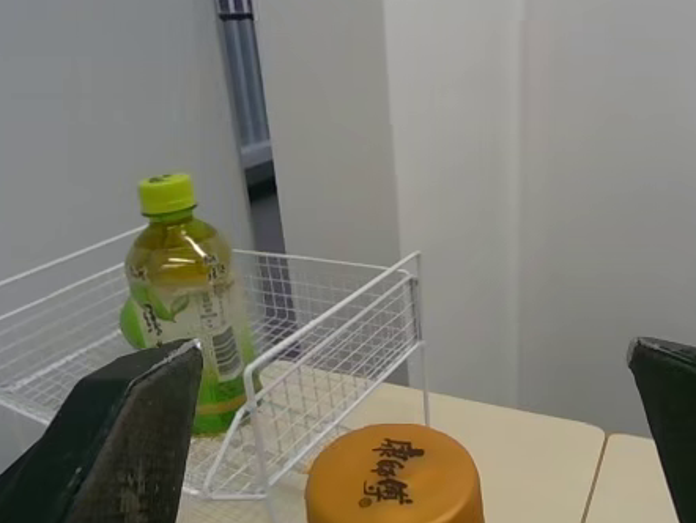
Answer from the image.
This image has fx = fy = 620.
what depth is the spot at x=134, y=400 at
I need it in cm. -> ~7.4 centimetres.
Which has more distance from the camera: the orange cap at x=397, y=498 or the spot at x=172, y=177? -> The spot at x=172, y=177.
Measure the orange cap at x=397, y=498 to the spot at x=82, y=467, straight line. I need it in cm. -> ~4.4 centimetres.
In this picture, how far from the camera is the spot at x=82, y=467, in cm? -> ~6.3 centimetres.
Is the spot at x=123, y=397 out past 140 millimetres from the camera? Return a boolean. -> False
